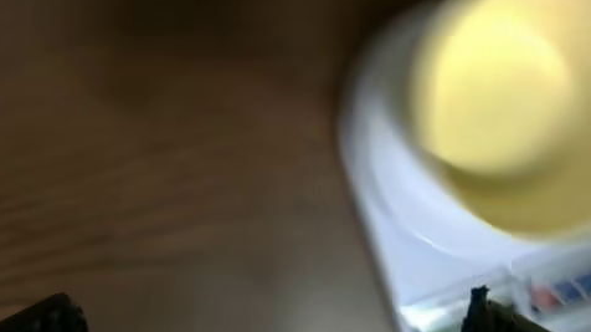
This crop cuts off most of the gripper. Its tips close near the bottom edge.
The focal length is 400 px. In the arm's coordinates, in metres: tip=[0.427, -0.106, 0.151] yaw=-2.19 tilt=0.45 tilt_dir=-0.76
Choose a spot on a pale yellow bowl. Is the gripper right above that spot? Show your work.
Pale yellow bowl: at (539, 91)
Where the gripper would land: (256, 230)
Gap right in the picture ≈ 0.146 m
Gap up in the picture ≈ 0.079 m
Picture right, in the arm's axes = (cos(yaw), sin(yaw)) = (cos(-2.19), sin(-2.19)) = (-0.580, -0.814)
Picture up, in the arm's axes = (-sin(yaw), cos(yaw)) = (0.814, -0.580)
Move = gap right × picture right + gap up × picture up = 0.146 × (-0.580, -0.814) + 0.079 × (0.814, -0.580) = (-0.020, -0.165) m
New position = tip + move = (0.427, -0.106) + (-0.020, -0.165) = (0.407, -0.271) m
Distance to move = √((-0.020)² + (-0.165)²) = 0.166 m
Lined up (within 0.02 m)? 0.166 ≥ 0.02, so no
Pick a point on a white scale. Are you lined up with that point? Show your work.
White scale: at (566, 280)
Where the gripper would land: (256, 230)
Gap right in the picture ≈ 0.191 m
Gap up in the picture ≈ -0.028 m
Picture right, in the arm's axes = (cos(yaw), sin(yaw)) = (cos(-2.19), sin(-2.19)) = (-0.580, -0.814)
Picture up, in the arm's axes = (-sin(yaw), cos(yaw)) = (0.814, -0.580)
Move = gap right × picture right + gap up × picture up = 0.191 × (-0.580, -0.814) + (-0.028) × (0.814, -0.580) = (-0.134, -0.139) m
New position = tip + move = (0.427, -0.106) + (-0.134, -0.139) = (0.293, -0.245) m
Distance to move = √((-0.134)² + (-0.139)²) = 0.193 m
Lined up (within 0.02 m)? 0.193 ≥ 0.02, so no
